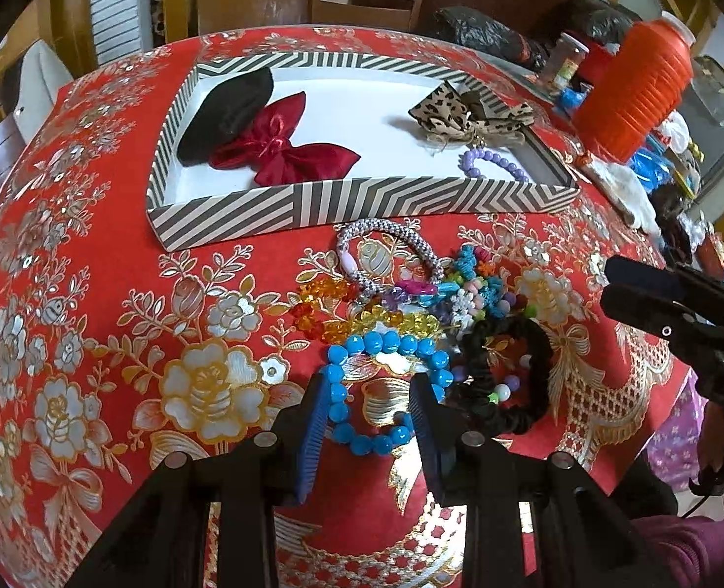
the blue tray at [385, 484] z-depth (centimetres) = No blue tray visible.
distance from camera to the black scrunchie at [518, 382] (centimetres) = 14.5
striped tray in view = True.
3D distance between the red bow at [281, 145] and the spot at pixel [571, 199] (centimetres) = 25.1
